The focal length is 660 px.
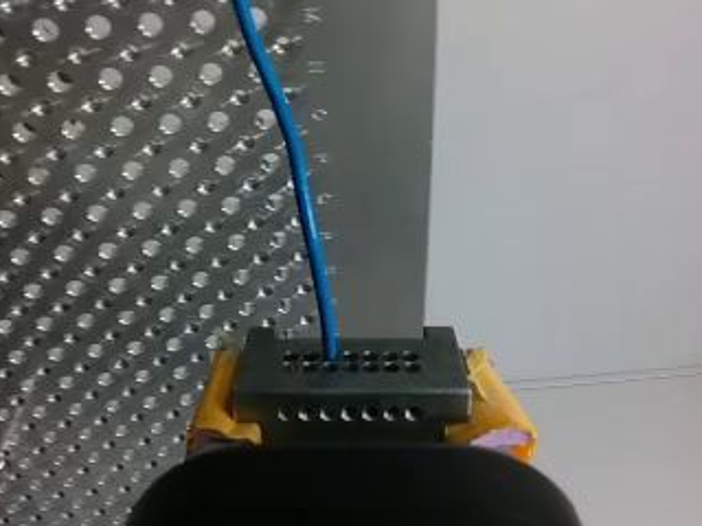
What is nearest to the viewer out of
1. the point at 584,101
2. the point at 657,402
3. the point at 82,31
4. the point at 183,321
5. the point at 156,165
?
the point at 82,31

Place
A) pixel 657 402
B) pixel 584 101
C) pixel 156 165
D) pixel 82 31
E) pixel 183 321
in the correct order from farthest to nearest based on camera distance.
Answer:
pixel 657 402, pixel 584 101, pixel 183 321, pixel 156 165, pixel 82 31

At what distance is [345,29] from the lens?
266 millimetres

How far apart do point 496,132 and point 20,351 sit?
0.313 m

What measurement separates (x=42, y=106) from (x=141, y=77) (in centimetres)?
4.4

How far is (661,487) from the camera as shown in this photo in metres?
0.671

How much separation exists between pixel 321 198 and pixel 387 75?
0.063 metres

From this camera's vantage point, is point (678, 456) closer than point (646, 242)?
No

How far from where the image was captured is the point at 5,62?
10.21 inches

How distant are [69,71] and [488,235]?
311mm

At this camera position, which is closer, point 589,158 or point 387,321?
point 387,321

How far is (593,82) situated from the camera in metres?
0.424

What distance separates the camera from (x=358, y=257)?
32.5 cm

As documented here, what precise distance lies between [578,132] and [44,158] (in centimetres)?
32.8

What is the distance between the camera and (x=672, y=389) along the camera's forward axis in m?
0.618

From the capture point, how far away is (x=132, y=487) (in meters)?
0.401

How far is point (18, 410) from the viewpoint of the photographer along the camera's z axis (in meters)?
0.358

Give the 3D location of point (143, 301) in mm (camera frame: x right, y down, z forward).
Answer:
(-104, 19, 329)

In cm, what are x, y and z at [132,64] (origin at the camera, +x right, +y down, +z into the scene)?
(-8.7, -7.9, 26.5)

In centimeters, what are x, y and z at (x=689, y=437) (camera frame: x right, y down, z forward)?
(32.8, 16.9, 64.4)

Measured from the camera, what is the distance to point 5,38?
0.255m

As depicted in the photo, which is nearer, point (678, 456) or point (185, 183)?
point (185, 183)

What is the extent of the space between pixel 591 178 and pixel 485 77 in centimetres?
11.4
